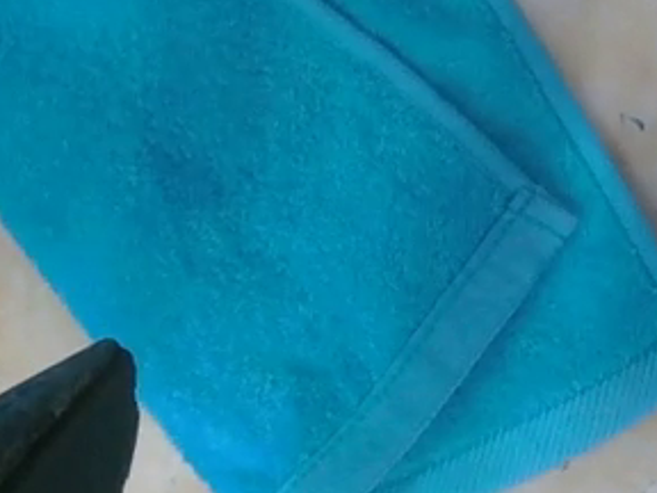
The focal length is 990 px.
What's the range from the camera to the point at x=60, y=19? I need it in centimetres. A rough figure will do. 26 centimetres from the camera.
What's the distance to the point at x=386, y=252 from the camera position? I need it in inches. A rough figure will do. Approximately 9 inches.
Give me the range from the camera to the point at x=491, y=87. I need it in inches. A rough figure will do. It's about 9 inches away.
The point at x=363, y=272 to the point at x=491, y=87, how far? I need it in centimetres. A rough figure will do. It's about 5 centimetres.
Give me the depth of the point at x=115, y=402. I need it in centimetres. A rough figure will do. Close to 14 centimetres.
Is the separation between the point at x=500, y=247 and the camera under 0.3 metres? Yes.
